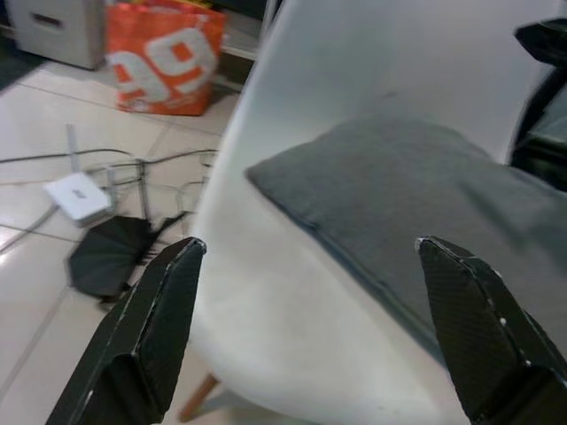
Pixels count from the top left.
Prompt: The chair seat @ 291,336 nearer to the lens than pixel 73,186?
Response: Yes.

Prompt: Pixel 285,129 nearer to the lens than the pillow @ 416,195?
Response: No.

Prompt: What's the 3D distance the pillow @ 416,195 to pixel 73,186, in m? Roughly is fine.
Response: 0.80 m.

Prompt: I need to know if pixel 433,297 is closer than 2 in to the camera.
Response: No.

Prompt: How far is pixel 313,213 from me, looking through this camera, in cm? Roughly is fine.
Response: 46 cm.

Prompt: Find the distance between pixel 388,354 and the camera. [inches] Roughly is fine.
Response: 16 in.

